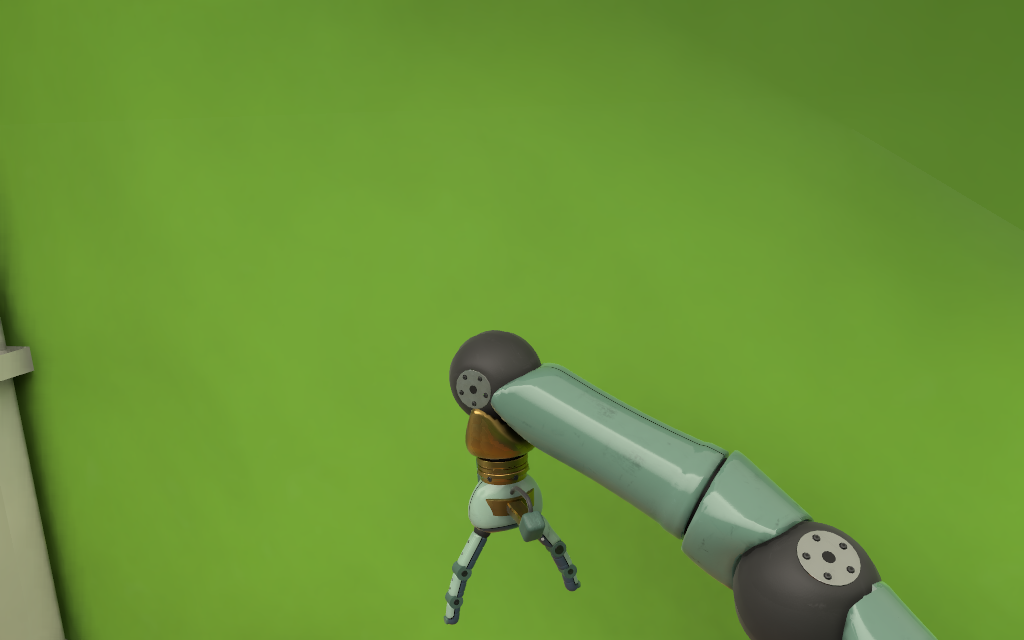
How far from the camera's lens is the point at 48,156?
1.066 metres

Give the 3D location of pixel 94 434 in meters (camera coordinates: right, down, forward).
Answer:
(-0.504, 0.138, 1.138)

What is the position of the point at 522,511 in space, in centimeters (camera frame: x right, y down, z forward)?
(0.7, 13.4, 65.8)

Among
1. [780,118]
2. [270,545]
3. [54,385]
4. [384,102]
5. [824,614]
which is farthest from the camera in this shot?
[54,385]

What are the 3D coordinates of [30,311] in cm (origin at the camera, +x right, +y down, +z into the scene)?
(-57.9, -1.0, 113.3)

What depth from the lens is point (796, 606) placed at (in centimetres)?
53.1

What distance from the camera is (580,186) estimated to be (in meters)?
0.833

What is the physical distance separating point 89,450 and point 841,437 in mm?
870

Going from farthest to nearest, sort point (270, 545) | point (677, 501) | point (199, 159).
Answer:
point (270, 545) → point (199, 159) → point (677, 501)

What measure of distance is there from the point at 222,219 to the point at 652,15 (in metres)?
0.495

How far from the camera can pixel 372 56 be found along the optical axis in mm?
883

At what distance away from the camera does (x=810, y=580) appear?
53.2 centimetres

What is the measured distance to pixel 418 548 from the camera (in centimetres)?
99.0

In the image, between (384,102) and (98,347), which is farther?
(98,347)

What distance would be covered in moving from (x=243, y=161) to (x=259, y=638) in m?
0.556

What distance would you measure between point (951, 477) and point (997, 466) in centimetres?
3.5

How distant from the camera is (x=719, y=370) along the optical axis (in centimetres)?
82.2

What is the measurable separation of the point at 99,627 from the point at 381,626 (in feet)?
1.419

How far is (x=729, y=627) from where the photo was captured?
0.873 m

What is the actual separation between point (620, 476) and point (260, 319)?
20.74 inches

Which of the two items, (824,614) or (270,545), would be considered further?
(270,545)

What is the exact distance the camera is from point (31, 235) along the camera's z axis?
110.4 cm
